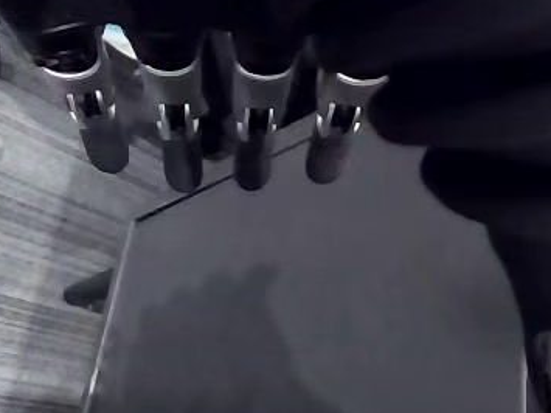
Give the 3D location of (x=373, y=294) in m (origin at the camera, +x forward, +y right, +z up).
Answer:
(0.206, 0.044, -0.039)

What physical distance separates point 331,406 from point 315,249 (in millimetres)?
82

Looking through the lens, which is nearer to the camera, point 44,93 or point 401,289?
point 401,289

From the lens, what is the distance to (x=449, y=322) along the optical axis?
17.3 centimetres

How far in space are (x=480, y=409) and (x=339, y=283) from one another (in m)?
0.089

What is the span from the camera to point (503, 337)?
15.5cm

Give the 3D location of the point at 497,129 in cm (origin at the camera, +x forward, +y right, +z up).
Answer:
(5.6, 2.6, 0.9)

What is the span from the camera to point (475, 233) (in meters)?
0.178

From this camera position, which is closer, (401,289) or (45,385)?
(401,289)

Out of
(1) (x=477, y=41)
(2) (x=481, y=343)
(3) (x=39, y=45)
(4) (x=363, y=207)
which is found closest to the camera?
(1) (x=477, y=41)

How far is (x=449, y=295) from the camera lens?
0.581ft

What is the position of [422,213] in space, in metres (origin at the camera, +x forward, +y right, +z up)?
(0.202, 0.064, -0.003)

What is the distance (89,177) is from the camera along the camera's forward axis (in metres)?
0.660

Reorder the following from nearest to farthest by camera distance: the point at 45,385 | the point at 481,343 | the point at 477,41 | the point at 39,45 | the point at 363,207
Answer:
the point at 477,41 < the point at 39,45 < the point at 481,343 < the point at 363,207 < the point at 45,385

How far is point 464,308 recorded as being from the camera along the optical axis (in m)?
0.170

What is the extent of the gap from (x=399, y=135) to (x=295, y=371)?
184 mm

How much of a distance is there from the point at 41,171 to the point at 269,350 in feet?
1.632

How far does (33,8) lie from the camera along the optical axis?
7.3 cm

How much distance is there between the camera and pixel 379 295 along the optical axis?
0.669ft

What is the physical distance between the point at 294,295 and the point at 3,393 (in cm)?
48.9

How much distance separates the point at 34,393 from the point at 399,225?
557mm

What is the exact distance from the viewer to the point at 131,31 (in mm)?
73

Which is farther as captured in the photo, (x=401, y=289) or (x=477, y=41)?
(x=401, y=289)
